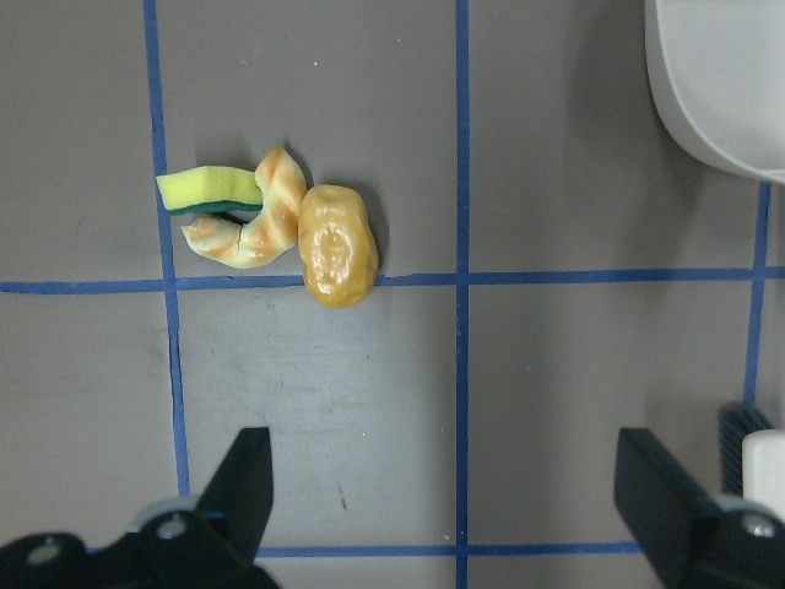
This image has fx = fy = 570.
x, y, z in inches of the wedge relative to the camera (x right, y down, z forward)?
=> -5.3, -2.8, 15.8
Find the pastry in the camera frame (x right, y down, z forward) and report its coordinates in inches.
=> -3.5, -2.3, 16.8
